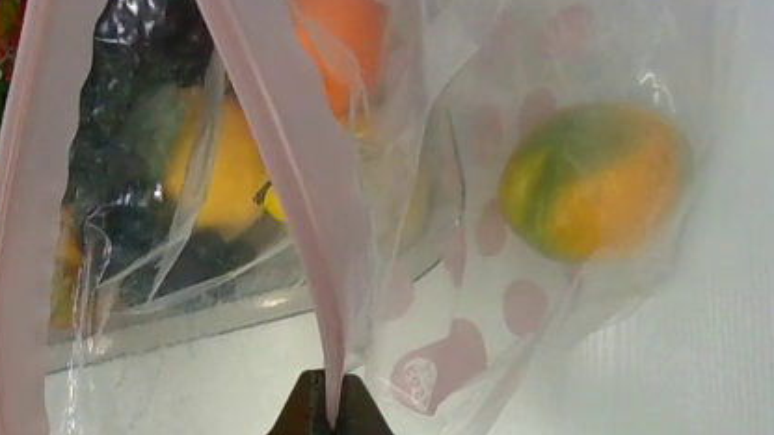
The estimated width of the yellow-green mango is 0.088 m.
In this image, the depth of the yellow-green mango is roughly 0.369 m.
